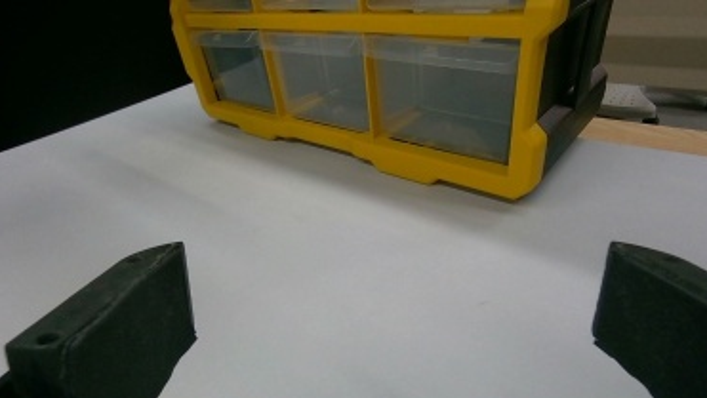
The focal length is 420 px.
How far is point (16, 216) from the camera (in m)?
0.369
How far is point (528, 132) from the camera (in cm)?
24.8
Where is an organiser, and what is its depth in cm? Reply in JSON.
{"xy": [380, 86], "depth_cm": 31.8}
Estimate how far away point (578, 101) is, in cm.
29.4
